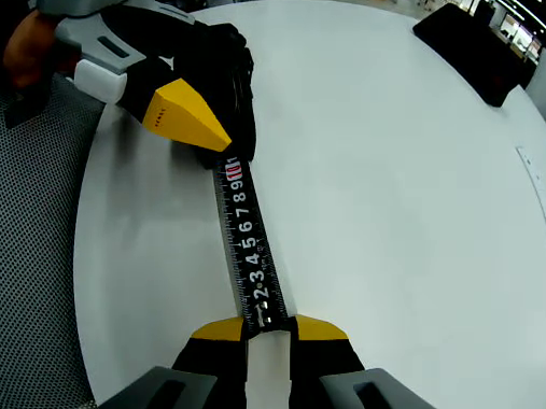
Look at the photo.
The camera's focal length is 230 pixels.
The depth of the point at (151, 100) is 9.9 cm.
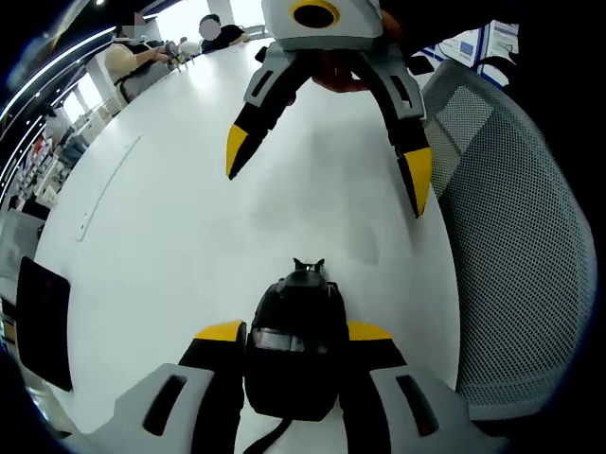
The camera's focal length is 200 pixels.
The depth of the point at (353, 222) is 19.1 cm.
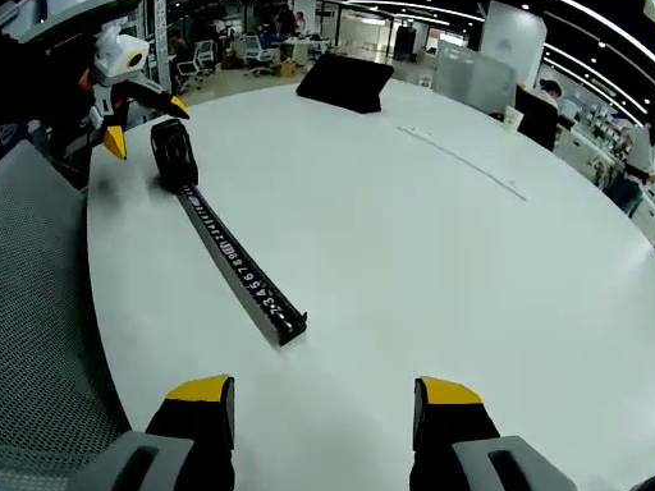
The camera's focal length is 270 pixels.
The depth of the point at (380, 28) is 404.3 cm.
